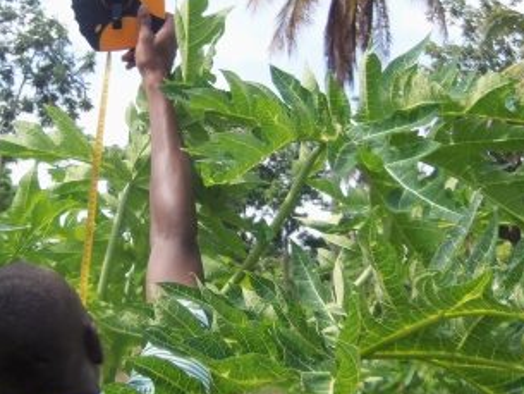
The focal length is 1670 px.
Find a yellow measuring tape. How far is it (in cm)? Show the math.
Position in the image: (95, 186)
Edges: (83, 301), (109, 52)
Size in pixels = sqrt((109 - 83)**2 + (301 - 52)**2) = 250 px
Real size ~ 40.9 cm
Distance from the camera = focal length * real size / size in pixels = 1670 * 40.9 / 250 = 273.2 cm
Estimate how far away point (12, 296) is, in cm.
217.9
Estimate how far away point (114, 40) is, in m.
2.70
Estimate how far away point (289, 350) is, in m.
2.00
